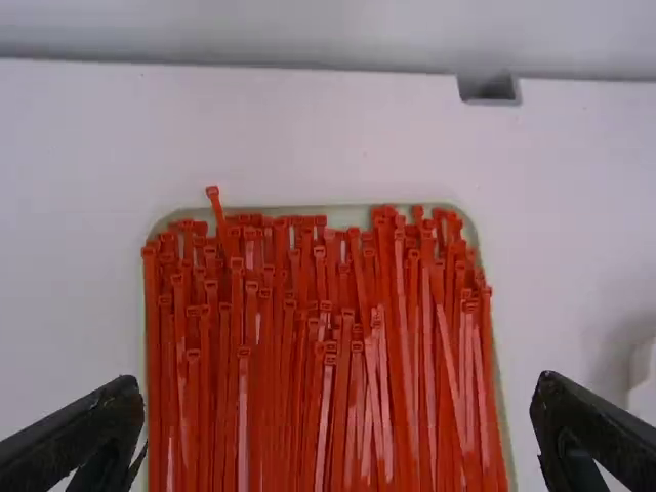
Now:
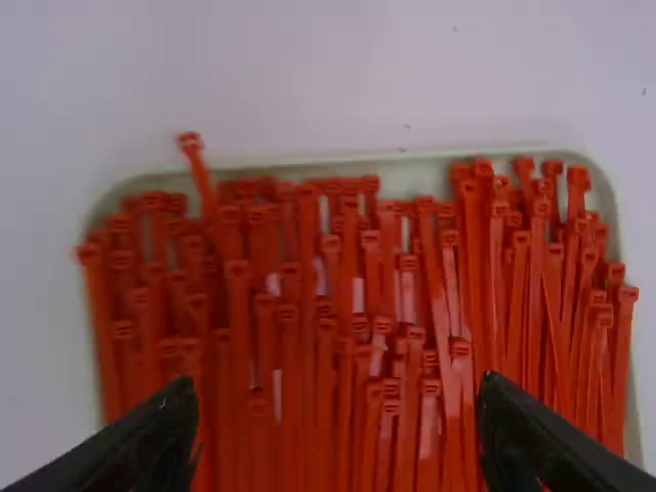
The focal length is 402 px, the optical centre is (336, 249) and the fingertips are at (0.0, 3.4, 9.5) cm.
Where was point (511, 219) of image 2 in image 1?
[409, 243]
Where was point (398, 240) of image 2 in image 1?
[338, 255]
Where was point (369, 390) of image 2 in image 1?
[317, 347]
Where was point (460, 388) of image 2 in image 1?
[377, 348]
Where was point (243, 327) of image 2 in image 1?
[238, 300]
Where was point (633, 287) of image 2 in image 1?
[489, 287]
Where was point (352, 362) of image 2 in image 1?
[305, 327]
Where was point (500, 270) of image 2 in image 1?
[401, 273]
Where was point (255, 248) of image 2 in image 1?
[248, 253]
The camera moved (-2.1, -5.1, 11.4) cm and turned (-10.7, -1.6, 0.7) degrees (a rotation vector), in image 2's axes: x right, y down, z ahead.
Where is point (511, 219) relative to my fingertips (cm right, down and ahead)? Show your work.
Match in image 1: (409, 243)
Lens distortion: small
With the camera's turn undone = (409, 243) rotated by (10.7, 1.6, -0.7) degrees = (422, 166)
Disparity in x = 422 - 511 = -89 px
Pixels from centre = 422 - 336 = 86 px
Depth = (focal length · move right - pixels from centre · move ahead) / disparity = (402 · (-2.1) - 86 · 11.4) / (-89) = (-844.2 - 980.4) / (-89) = -1824.6 / (-89) = 20.5 cm
Right of the camera = (x - centre x) · depth / focal length = (511 - 336) · 20.5 / 402 = 8.9 cm
Down from the camera = (y - centre y) · depth / focal length = (219 - 249) · 20.5 / 402 = -1.5 cm
Offset = (right, down, depth) - fingertips = (8.9, -1.5, 20.5) - (0.0, 3.4, 9.5) = (8.9, -4.9, 11.0) cm
Would closing now pinch that exact spot? no
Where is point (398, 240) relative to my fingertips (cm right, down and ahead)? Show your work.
Match in image 1: (338, 255)
Lens distortion: small
With the camera's turn undone = (338, 255) rotated by (10.7, 1.6, -0.7) degrees = (349, 179)
Disparity in y = 179 - 240 = -61 px
Pixels from centre = 179 - 249 = -70 px
Depth = (focal length · move down - pixels from centre · move ahead) / disparity = (402 · (-5.1) - (-70) · 11.4) / (-61) = (-2050.2 - (-798)) / (-61) = -1252.2 / (-61) = 20.5 cm
Right of the camera = (x - centre x) · depth / focal length = (398 - 336) · 20.5 / 402 = 3.2 cm
Down from the camera = (y - centre y) · depth / focal length = (240 - 249) · 20.5 / 402 = -0.5 cm
Offset = (right, down, depth) - fingertips = (3.2, -0.5, 20.5) - (0.0, 3.4, 9.5) = (3.2, -3.9, 11.0) cm
Would closing now pinch that exact spot? no
